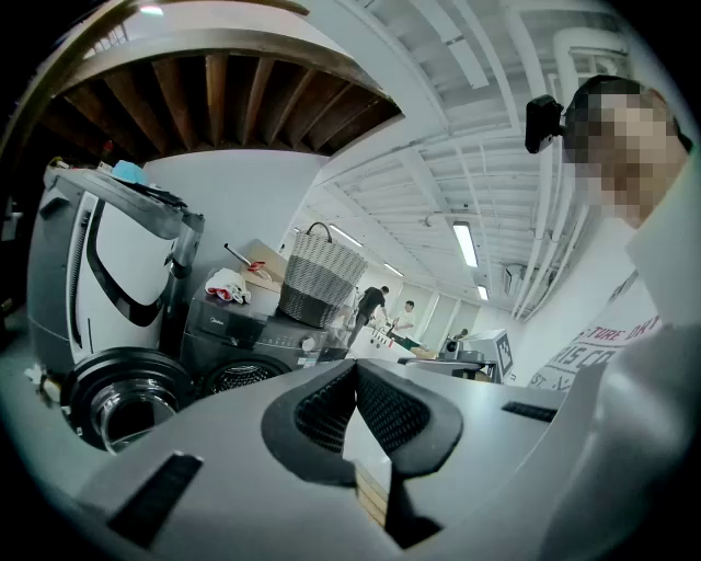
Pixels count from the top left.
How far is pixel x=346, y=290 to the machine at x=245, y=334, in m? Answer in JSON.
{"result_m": 0.5}

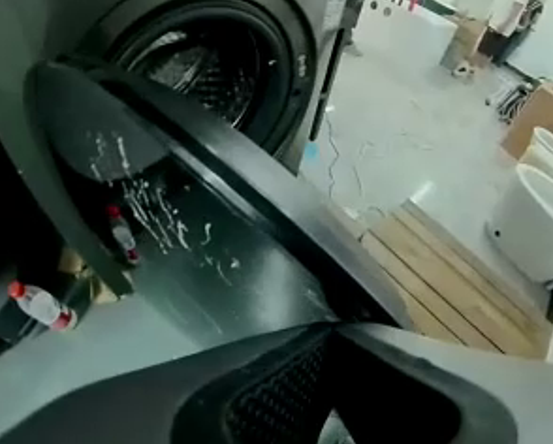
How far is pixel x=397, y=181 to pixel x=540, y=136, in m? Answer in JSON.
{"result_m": 1.2}

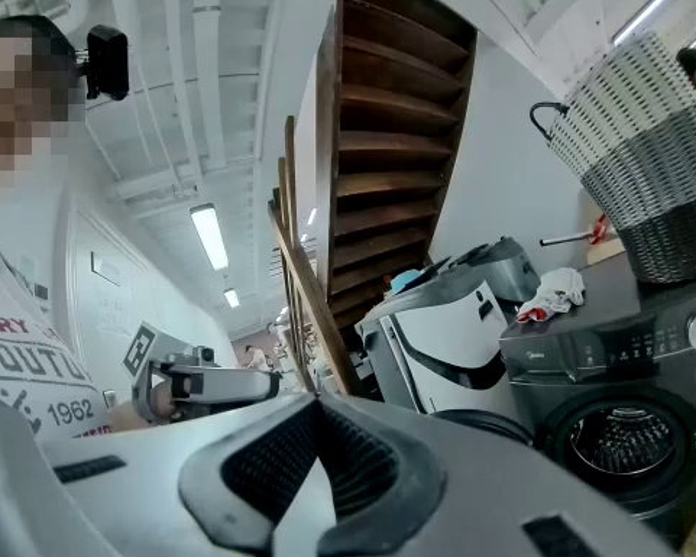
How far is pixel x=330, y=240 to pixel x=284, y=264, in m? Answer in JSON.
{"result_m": 0.9}

